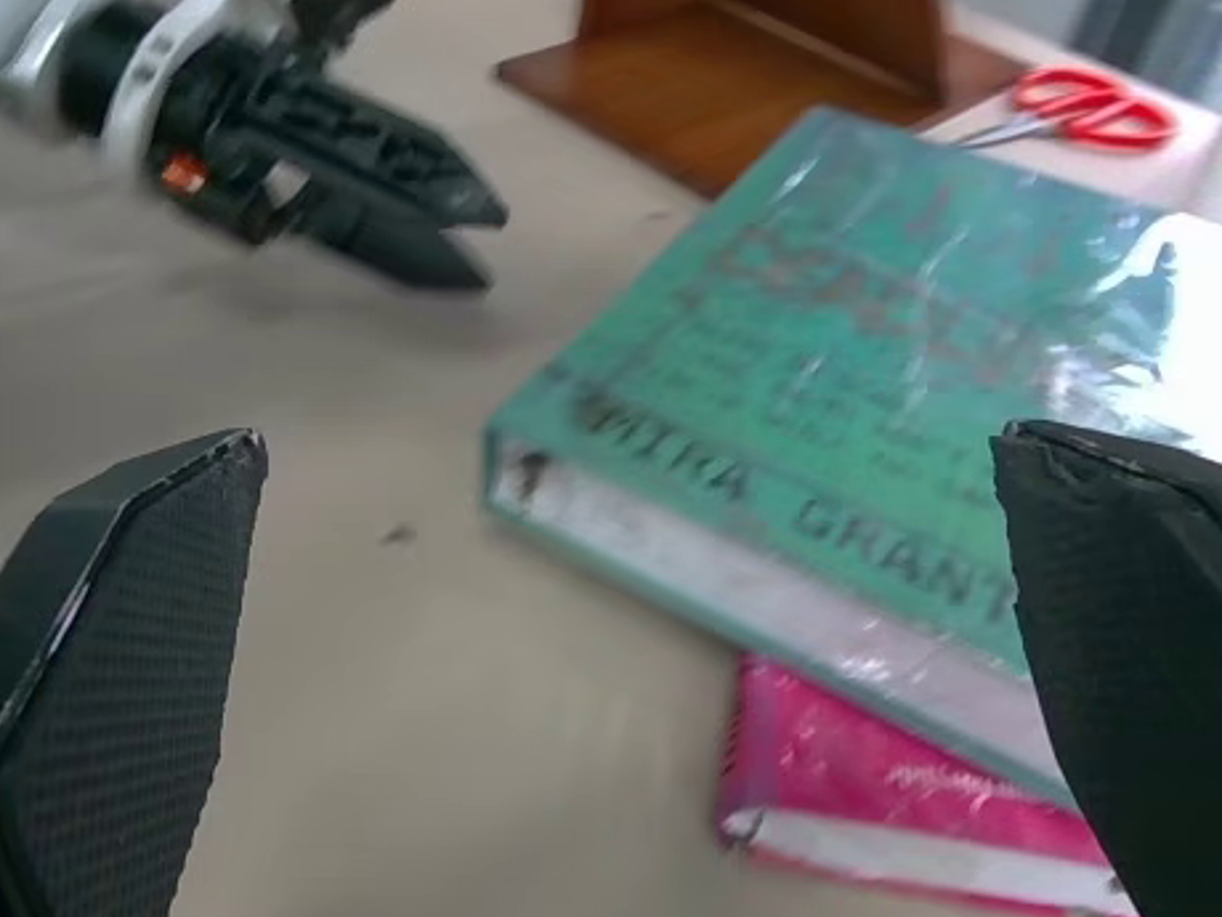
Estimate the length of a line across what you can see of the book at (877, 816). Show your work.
True span: about 8.3 cm
Endpoints: (728, 741), (1072, 915)
Span in the image = sqrt((1072 - 728)^2 + (915 - 741)^2) = 386 px
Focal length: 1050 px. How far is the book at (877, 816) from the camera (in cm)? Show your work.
Depth = focal length * true span / span in the image = 1050 * 8.3 / 386 = 22.6 cm
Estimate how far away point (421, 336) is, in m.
0.36
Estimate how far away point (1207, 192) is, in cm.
42.8
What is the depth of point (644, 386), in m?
0.28
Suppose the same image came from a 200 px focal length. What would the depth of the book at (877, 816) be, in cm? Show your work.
Depth = focal length * true span / span in the image = 200 * 8.3 / 386 = 4.3 cm
